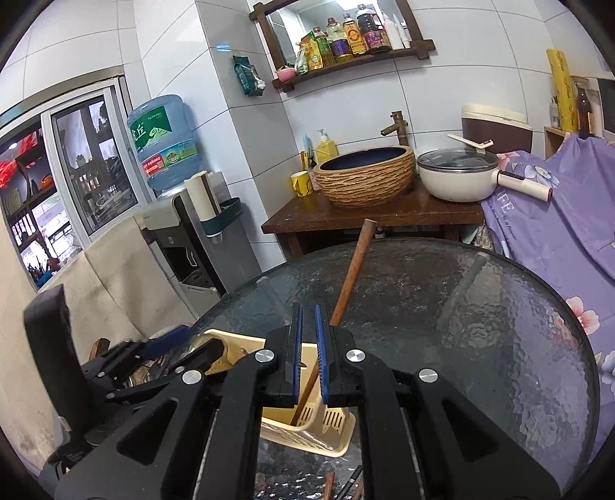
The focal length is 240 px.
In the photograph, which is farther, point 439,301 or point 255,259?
point 255,259

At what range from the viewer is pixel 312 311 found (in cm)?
43.5

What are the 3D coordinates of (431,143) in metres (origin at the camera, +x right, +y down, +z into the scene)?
(0.552, -0.467, 0.874)

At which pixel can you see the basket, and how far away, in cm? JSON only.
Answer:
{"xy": [308, 427], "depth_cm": 11.8}

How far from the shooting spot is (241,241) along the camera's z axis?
1.056 metres

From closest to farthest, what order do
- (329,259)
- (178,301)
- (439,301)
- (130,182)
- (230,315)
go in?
(439,301)
(230,315)
(329,259)
(130,182)
(178,301)

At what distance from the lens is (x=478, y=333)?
26.8cm

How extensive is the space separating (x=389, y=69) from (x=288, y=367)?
1.128 metres

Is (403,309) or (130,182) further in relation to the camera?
(130,182)

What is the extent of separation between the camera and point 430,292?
0.377 metres

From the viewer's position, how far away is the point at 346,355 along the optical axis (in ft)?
0.249

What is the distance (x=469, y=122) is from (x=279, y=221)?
827 millimetres

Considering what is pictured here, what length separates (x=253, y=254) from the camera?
1132 millimetres

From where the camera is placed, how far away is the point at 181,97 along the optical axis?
2.587 ft

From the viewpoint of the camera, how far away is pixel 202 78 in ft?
2.317

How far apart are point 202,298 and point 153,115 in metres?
0.831

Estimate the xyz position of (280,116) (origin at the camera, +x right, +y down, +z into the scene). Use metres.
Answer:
(-0.130, -0.652, 1.036)

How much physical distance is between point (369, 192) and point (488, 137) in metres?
0.488
